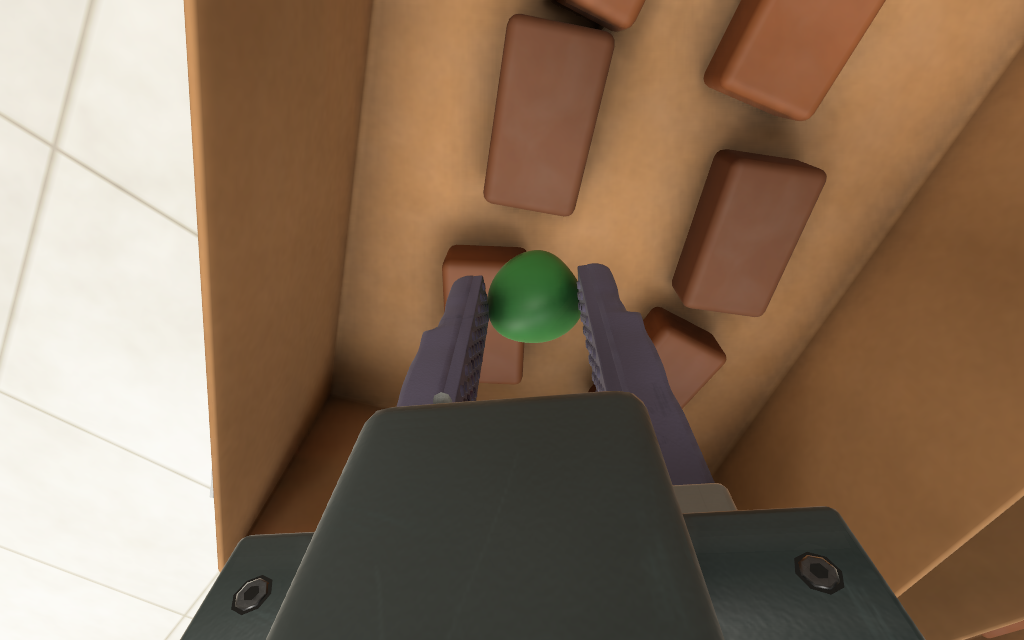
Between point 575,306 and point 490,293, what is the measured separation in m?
0.031

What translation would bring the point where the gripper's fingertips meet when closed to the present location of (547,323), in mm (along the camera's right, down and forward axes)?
(5, 12, -6)

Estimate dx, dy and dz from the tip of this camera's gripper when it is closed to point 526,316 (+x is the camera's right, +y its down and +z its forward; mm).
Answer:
(-2, 9, -9)

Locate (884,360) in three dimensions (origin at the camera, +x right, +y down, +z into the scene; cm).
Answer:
(31.0, 3.4, 38.5)

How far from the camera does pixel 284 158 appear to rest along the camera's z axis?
269 millimetres

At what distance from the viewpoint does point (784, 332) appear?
1.545ft

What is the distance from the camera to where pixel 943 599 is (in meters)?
0.434

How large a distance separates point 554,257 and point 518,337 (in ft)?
0.106

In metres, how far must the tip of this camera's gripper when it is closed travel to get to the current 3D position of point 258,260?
0.187

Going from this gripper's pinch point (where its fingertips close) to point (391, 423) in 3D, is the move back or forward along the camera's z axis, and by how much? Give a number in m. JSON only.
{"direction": "back", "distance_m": 0.119}

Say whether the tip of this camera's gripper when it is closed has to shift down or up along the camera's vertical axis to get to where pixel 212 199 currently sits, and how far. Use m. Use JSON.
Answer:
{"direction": "up", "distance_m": 0.044}

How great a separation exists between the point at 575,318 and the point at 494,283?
0.033 meters

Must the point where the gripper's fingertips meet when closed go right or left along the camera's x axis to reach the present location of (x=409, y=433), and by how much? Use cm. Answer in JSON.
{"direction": "left", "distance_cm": 1.8}

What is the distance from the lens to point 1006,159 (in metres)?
0.332

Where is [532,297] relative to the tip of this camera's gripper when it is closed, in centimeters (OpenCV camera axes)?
(0.0, 0.3, -1.0)

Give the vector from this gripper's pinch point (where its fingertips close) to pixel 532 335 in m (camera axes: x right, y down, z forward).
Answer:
(0.000, 0.016, -0.002)

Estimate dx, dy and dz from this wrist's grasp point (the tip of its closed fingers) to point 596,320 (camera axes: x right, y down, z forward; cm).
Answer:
(1.6, 1.1, -4.1)

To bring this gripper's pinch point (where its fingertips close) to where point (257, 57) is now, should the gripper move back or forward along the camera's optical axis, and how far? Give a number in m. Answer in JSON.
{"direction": "forward", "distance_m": 0.048}

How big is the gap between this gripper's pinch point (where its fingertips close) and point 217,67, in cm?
16.0

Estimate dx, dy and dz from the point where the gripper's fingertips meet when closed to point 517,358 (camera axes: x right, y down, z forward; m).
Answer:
(-0.002, 0.047, 0.270)
